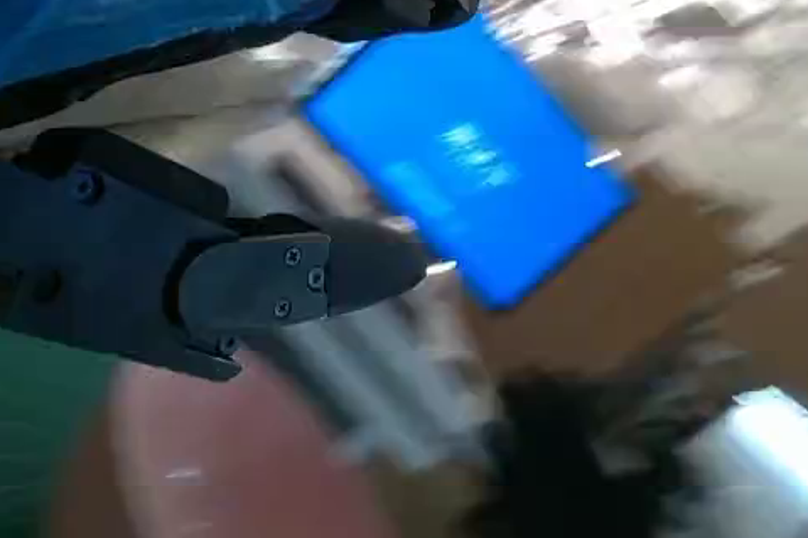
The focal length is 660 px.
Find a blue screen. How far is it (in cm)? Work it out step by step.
Location: (466, 181)
Endpoints: (404, 213), (540, 83)
Apparent size = sqrt((540 - 404)**2 + (213 - 83)**2) = 188 px
Real size ~ 34.7 cm
Distance = focal length * real size / apparent size = 660 * 34.7 / 188 = 121.8 cm
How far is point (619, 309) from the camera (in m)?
3.54
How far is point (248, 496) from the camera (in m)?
0.37
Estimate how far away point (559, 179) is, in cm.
121.5
